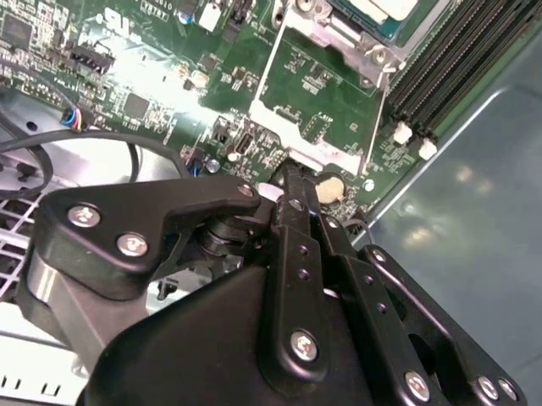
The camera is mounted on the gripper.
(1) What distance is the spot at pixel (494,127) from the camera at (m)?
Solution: 0.177 meters from the camera.
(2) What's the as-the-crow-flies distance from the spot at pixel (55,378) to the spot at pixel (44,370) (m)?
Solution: approx 0.008 meters
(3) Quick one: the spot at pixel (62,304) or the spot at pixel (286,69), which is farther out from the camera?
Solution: It would be the spot at pixel (286,69).
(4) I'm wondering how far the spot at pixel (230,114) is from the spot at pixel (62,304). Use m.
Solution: Roughly 0.138 meters.
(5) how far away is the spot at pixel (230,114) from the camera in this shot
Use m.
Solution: The depth is 0.185 meters.
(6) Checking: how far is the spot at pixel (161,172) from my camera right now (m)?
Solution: The camera is 0.217 meters from the spot at pixel (161,172).
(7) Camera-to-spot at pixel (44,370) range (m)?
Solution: It's 0.170 meters away.
